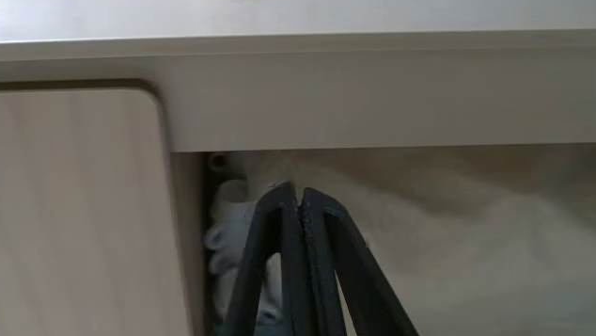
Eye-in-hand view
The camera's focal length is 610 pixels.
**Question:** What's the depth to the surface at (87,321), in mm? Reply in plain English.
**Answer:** The estimated depth of the surface at (87,321) from the camera is 615 mm.

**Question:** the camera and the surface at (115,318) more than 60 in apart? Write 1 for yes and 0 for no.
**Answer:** 0

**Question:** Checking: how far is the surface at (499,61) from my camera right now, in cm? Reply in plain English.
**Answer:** The estimated depth of the surface at (499,61) from the camera is 47.8 cm.

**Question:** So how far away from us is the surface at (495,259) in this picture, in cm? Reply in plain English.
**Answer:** The camera sees the surface at (495,259) at a depth of 75.8 cm.

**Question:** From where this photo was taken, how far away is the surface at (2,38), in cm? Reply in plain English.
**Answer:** The distance from the camera to the surface at (2,38) is 43.5 cm.

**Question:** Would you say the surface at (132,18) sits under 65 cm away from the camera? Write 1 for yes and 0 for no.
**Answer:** 1

